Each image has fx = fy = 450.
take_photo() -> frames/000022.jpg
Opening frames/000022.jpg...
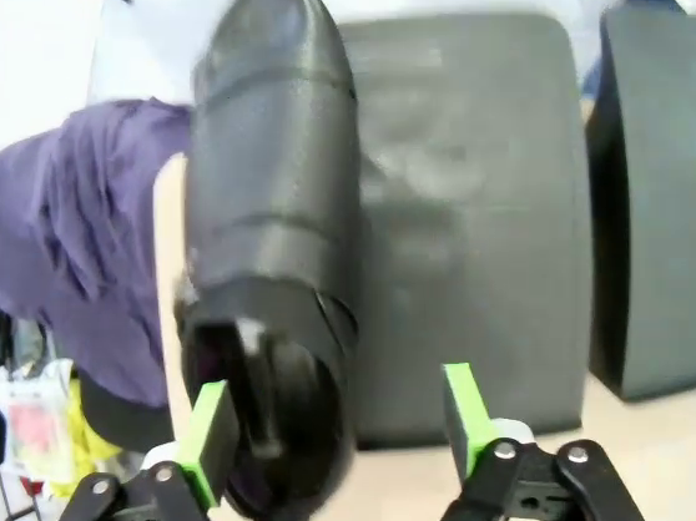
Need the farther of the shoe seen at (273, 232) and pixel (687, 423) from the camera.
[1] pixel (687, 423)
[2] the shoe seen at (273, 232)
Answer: 1
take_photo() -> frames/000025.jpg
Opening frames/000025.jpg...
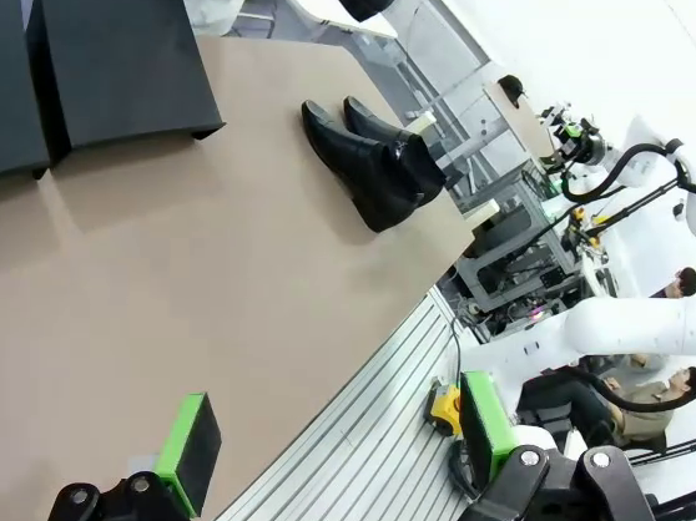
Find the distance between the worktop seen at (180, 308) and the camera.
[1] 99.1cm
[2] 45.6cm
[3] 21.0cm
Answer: 2
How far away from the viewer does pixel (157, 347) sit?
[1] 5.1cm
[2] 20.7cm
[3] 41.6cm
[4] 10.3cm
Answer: 3
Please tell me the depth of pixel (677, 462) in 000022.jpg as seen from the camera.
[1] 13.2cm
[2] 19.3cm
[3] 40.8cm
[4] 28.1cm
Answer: 4
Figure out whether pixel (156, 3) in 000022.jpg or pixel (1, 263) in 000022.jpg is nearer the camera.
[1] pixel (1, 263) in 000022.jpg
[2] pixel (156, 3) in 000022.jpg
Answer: 1
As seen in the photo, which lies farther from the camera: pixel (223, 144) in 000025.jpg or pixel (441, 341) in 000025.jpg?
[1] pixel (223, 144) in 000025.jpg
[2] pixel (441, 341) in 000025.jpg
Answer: 2
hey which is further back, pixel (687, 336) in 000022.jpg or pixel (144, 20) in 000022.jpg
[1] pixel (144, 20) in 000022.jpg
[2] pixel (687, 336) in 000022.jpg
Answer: 1
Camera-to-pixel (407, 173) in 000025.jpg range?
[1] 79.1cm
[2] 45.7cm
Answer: 1
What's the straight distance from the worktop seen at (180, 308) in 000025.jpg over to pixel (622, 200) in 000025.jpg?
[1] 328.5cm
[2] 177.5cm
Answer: 1
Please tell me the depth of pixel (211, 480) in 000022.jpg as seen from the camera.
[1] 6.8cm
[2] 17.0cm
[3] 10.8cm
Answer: 3
